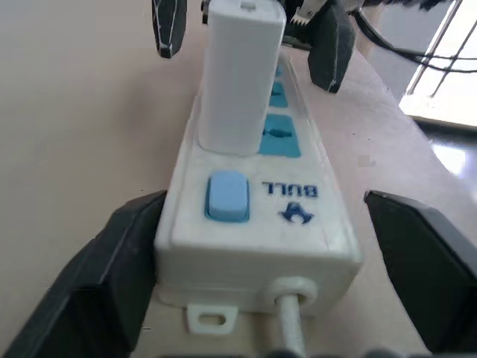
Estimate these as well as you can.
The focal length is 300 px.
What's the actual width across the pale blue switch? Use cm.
1.3cm.

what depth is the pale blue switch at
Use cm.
8.7cm.

